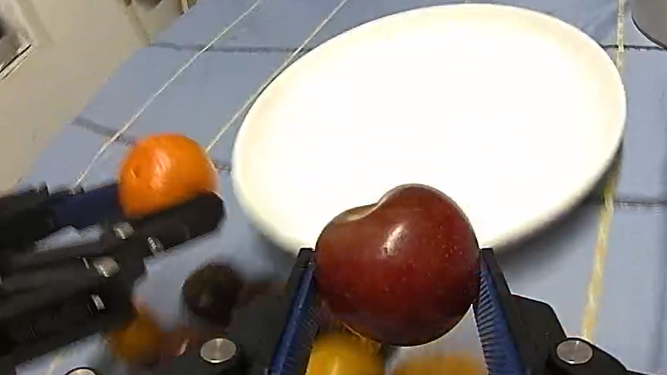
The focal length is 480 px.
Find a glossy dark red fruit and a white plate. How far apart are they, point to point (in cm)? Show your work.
Glossy dark red fruit: pixel (397, 261), depth: about 9.8 cm
White plate: pixel (500, 108), depth: about 32.1 cm
Gap across the image: about 8.5 cm
Depth gap = 32.1 - 9.8 = 22.3 cm
Straight-line distance = sqrt(gap across the image^2 + depth gap^2) = sqrt(8.5^2 + 22.3^2) = 23.9 cm
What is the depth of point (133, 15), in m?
1.35
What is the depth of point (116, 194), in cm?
18.8
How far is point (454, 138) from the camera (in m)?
0.31
